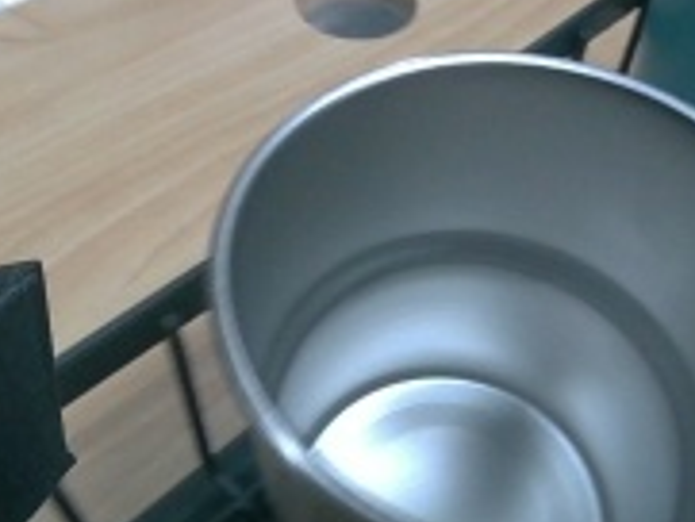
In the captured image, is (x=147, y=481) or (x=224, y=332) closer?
(x=224, y=332)

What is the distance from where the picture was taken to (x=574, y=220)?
13.9cm

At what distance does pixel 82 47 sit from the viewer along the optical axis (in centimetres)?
32.2

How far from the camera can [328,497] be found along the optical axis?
0.269ft

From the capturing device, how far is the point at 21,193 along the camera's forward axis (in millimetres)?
277

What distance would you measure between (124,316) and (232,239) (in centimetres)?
2.9

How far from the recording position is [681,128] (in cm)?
11.9

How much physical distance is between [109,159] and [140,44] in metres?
0.06

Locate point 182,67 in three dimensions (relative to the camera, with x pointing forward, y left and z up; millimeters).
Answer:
(317, 62, 73)

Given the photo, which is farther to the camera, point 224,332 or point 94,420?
point 94,420

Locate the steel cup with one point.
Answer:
[531,366]

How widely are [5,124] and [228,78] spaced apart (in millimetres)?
79

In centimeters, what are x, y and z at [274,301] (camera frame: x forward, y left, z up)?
(12.6, 1.1, -0.6)

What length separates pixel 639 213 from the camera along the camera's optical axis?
13.1cm

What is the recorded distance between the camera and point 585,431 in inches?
6.03

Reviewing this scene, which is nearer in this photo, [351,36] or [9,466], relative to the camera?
[9,466]

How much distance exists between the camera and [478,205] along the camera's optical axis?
14.2cm
